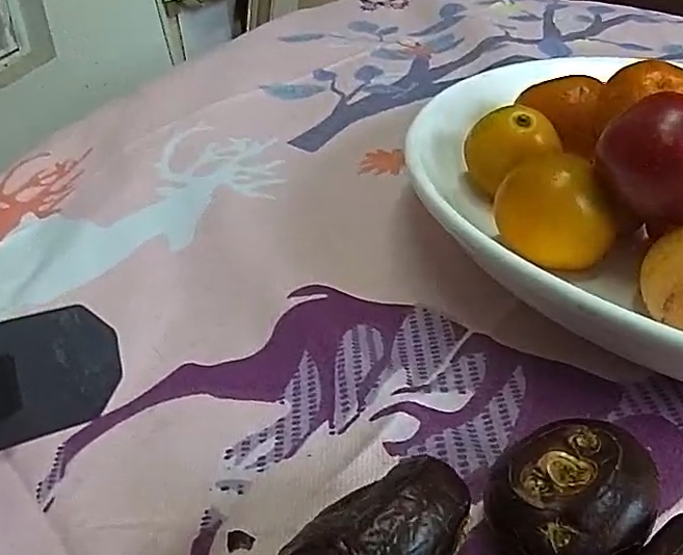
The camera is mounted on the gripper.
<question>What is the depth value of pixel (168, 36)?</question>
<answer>roughly 138.8 cm</answer>
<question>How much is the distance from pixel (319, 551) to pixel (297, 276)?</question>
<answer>roughly 13.1 cm</answer>
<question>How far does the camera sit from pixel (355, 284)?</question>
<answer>roughly 22.2 cm</answer>
